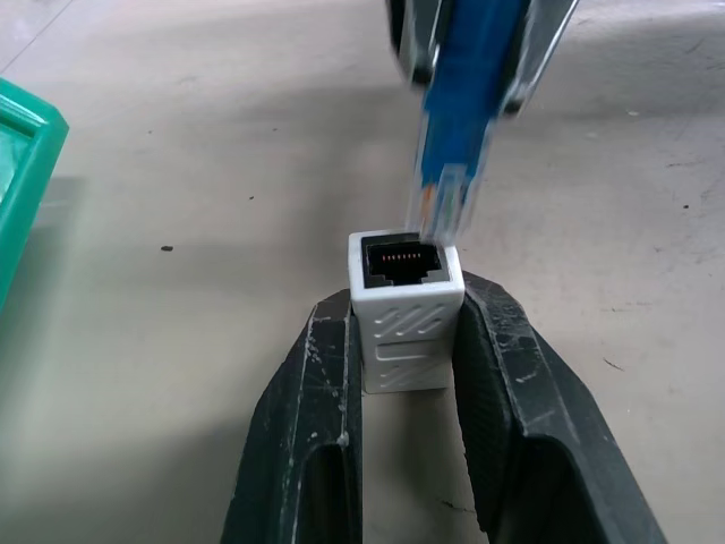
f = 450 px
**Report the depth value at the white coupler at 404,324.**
about 0.083 m

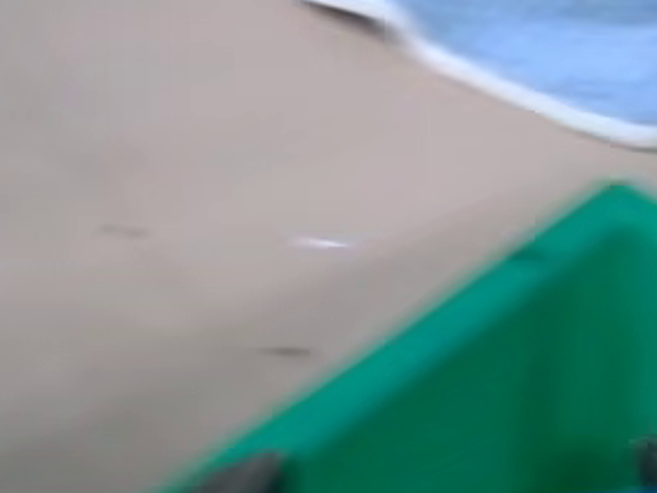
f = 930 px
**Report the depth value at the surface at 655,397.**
about 0.187 m

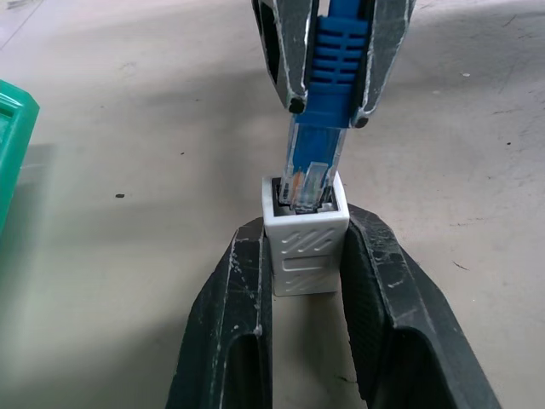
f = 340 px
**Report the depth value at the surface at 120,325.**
about 0.095 m

